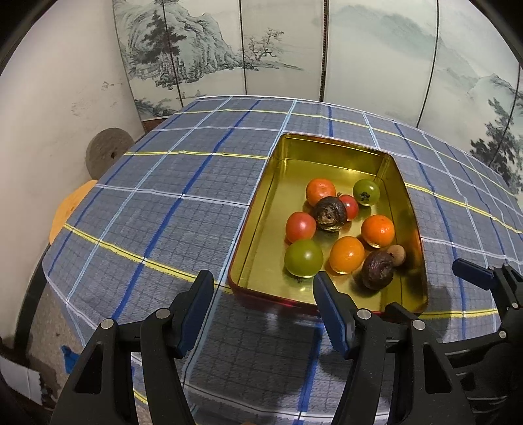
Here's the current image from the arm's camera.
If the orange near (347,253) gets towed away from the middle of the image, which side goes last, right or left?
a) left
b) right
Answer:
a
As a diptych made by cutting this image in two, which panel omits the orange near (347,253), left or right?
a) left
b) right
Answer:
a
